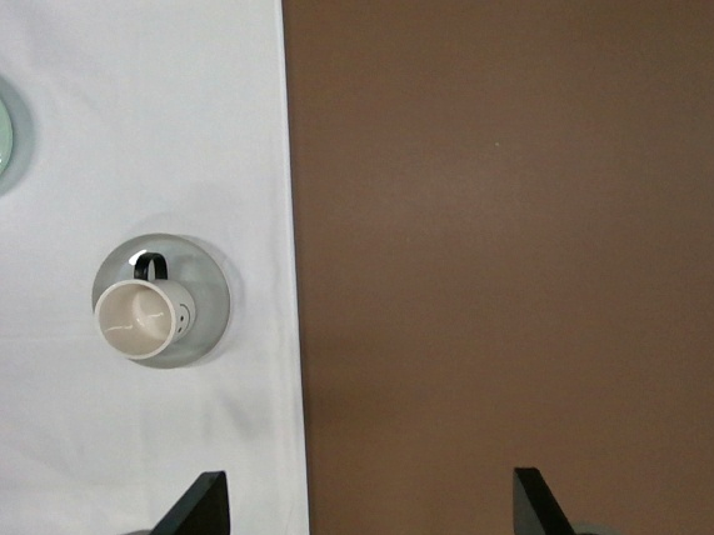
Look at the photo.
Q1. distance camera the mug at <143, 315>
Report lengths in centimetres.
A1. 66.1 centimetres or so.

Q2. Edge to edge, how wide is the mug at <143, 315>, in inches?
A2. It's about 4.5 inches across.

